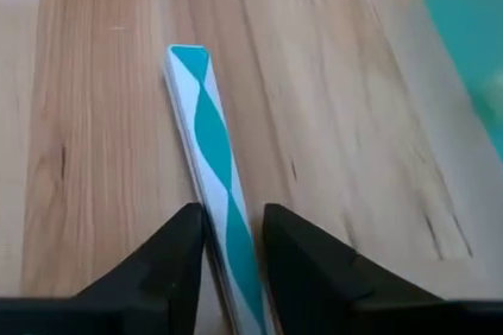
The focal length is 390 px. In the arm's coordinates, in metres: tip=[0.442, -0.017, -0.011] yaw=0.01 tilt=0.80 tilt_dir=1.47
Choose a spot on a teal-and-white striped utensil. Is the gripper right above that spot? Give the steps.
Teal-and-white striped utensil: pixel (209, 153)
Where the gripper would land: (235, 221)
Error right in the picture ~ -0.008 m
Error up in the picture ~ 0.016 m
Picture right, in the arm's axes = (cos(yaw), sin(yaw)) = (cos(0.01), sin(0.01)) = (1.000, 0.010)
Picture up, in the arm's axes = (-sin(yaw), cos(yaw)) = (-0.010, 1.000)
Move = error right * picture right + error up * picture up = -0.008 * (1.000, 0.010) + 0.016 * (-0.010, 1.000) = (-0.008, 0.016) m
Target = tip + move = (0.442, -0.017) + (-0.008, 0.016) = (0.434, -0.001) m
Length of the move = sqrt((-0.008)**2 + 0.016**2) = 0.018 m
Lined up (within 0.02 m)? 0.018 < 0.02, so yes
